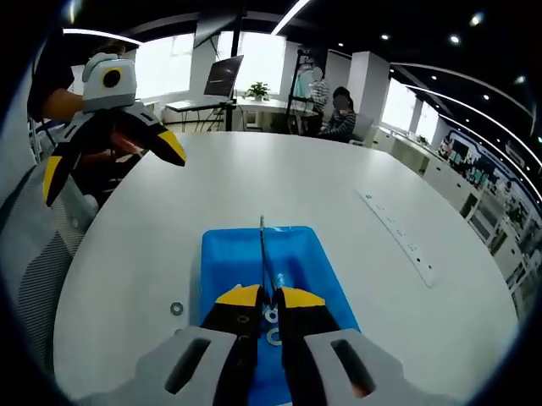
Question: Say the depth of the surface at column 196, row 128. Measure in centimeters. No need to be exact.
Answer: 332 centimeters

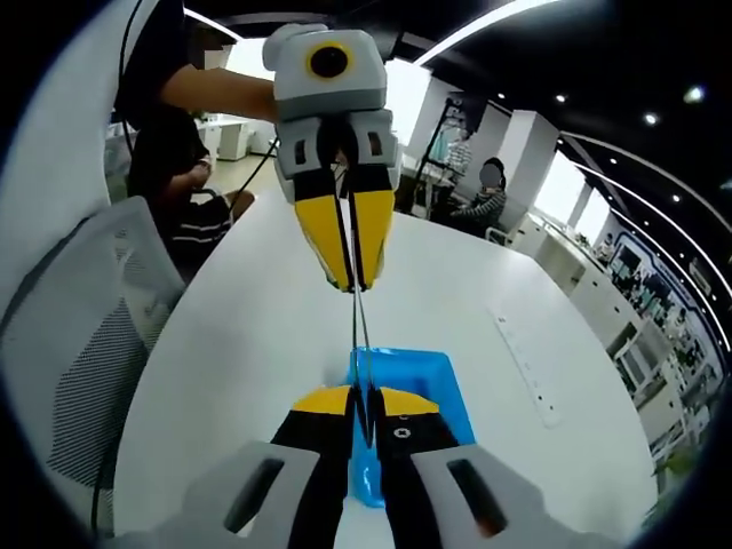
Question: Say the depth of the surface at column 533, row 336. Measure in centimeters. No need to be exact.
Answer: 45 centimeters

